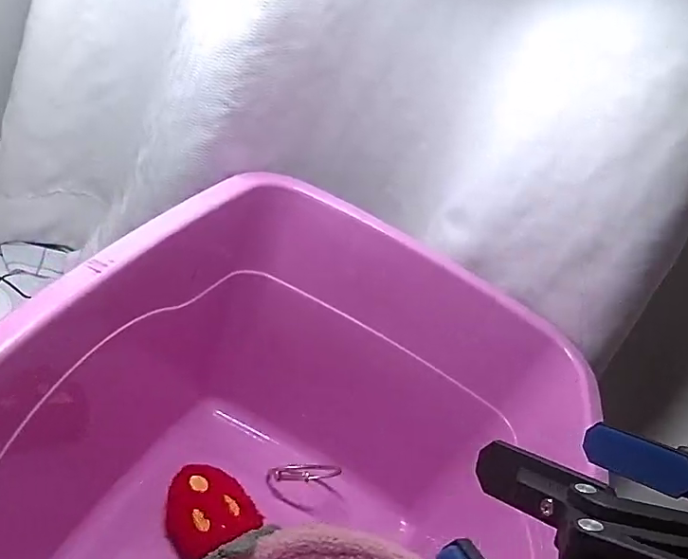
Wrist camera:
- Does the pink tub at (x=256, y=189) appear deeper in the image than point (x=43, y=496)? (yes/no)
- yes
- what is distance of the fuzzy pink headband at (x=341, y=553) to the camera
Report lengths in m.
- 0.308 m
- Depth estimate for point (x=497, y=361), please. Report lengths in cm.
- 36.5 cm
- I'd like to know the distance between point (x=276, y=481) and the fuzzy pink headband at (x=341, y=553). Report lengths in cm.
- 10.2 cm
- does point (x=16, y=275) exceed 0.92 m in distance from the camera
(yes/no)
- no
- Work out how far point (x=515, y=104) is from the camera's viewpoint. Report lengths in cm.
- 34.5 cm
